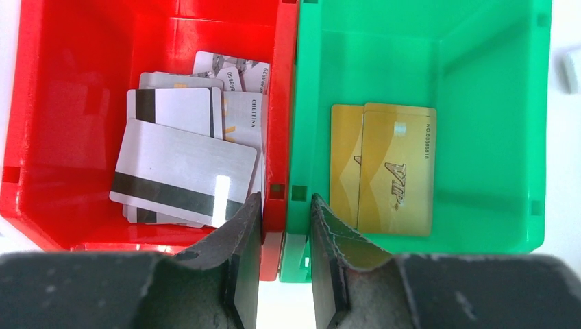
Operator: Turning the picture 90 degrees clockwise into portrait, which half would hold the green bin located at (449, 55), the bottom or top?
A. top
B. bottom
Robot: B
Operator: Suppose a fan blew on the sleeved pale credit card located at (398, 145) from the side that faces away from the centre of the picture. Which way would it get pushed, right or left?
A. right
B. left
Robot: B
